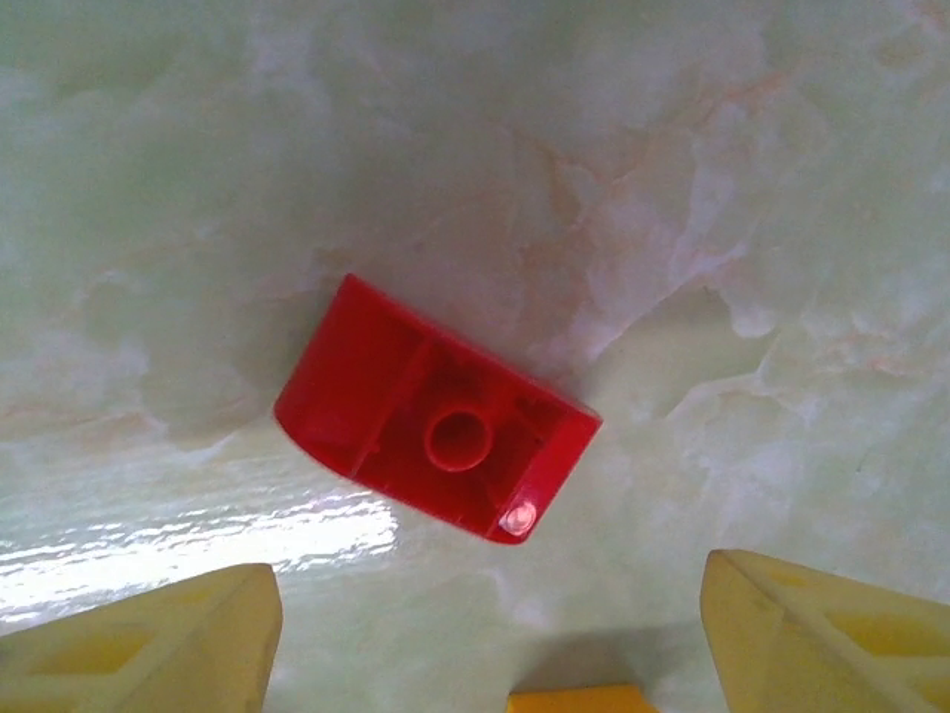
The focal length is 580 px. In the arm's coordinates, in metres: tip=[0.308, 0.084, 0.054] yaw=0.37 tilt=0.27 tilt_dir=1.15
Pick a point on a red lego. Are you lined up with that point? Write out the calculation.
Red lego: at (438, 431)
Where the gripper would land: (466, 514)
Error right in the image ≈ -0.004 m
Error up in the image ≈ 0.018 m
Image right, in the arm's axes = (cos(yaw), sin(yaw)) = (cos(0.37), sin(0.37)) = (0.932, 0.362)
Image up, in the arm's axes = (-sin(yaw), cos(yaw)) = (-0.362, 0.932)
Move = error right × image right + error up × image up = -0.004 × (0.932, 0.362) + 0.018 × (-0.362, 0.932) = (-0.010, 0.015) m
Target = tip + move = (0.308, 0.084) + (-0.010, 0.015) = (0.298, 0.099) m
Distance to move = √((-0.010)² + 0.015²) = 0.018 m
Lined up (within 0.02 m)? 0.018 < 0.02, so yes
